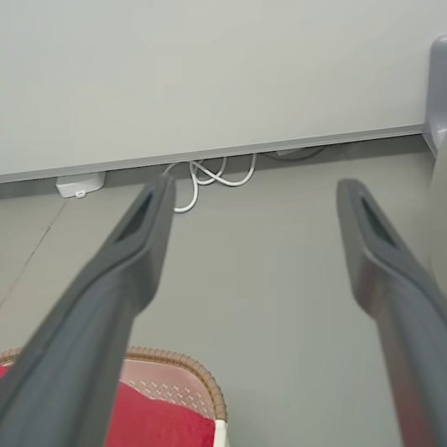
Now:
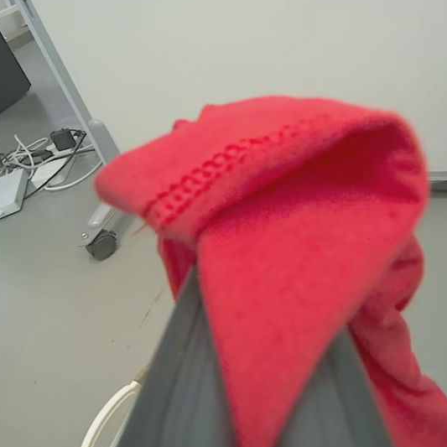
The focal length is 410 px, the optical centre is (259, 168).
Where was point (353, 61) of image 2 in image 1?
[185, 32]
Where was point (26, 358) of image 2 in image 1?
out of view
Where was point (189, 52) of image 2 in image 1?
[5, 28]
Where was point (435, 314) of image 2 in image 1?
[286, 276]
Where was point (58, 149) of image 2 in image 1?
out of view
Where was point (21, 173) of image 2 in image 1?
out of view
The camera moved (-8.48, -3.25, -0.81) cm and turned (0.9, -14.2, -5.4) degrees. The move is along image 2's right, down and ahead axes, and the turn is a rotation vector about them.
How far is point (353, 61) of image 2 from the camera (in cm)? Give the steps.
In image 1: (185, 32)
Lens distortion: small
With the camera's turn undone = (185, 32) rotated by (-0.9, 14.2, 5.4) degrees = (300, 39)
Shift in x = 300 - 353 = -53 px
Pixels from centre = 300 - 259 = 41 px
Depth = (focal length · move right - pixels from centre · move ahead) / shift = (410 · (-8.48) - 41 · (-0.81)) / (-53) = (-3476.8 - (-33.21)) / (-53) = -3443.59 / (-53) = 65.0 cm
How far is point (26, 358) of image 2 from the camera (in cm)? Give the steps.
In image 1: out of view, so can't triangulate
Depth ≈ 73.0 cm
